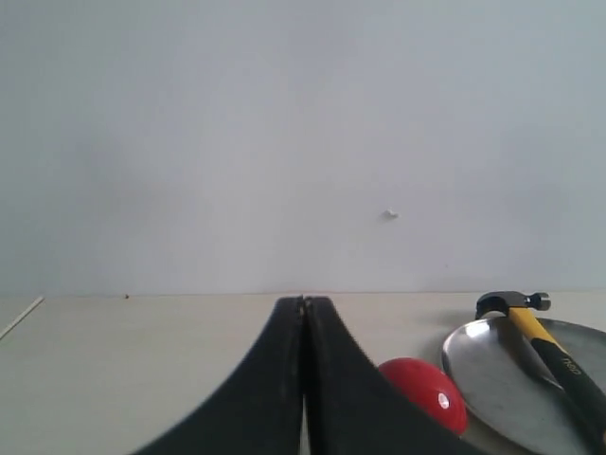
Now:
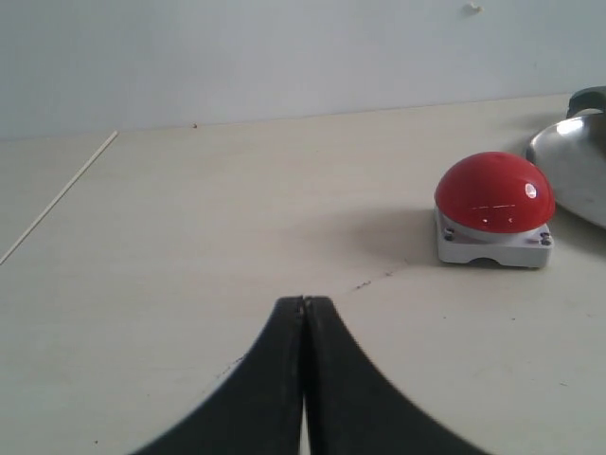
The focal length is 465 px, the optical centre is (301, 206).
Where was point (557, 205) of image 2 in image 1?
[468, 413]
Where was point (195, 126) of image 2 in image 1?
[127, 297]
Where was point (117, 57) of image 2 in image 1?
[61, 226]
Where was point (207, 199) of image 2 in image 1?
[127, 383]
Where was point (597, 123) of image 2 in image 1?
[502, 326]
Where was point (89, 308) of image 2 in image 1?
out of view
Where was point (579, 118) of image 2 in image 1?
[485, 321]
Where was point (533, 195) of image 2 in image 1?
[446, 405]
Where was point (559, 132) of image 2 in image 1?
[468, 334]
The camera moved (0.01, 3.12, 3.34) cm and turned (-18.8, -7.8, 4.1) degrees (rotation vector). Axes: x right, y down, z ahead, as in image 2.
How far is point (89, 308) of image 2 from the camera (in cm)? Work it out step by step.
Same point in image 1: out of view, so can't triangulate
Depth by eye ≈ 40.2 cm
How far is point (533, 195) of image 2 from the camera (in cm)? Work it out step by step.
Same point in image 1: (446, 405)
Lens distortion: small
Corrected for the turn = (446, 405) rotated by (18.8, 7.8, -4.1) degrees = (513, 235)
Disparity in y = 235 - 195 = 40 px
Pixels from centre = 235 - 206 = 29 px
Depth = (focal length * move down - pixels from centre * move ahead) / disparity = (465 * 3.12 - 29 * 3.34) / 40 = (1450.8 - 96.86) / 40 = 1353.94 / 40 = 33.8 cm
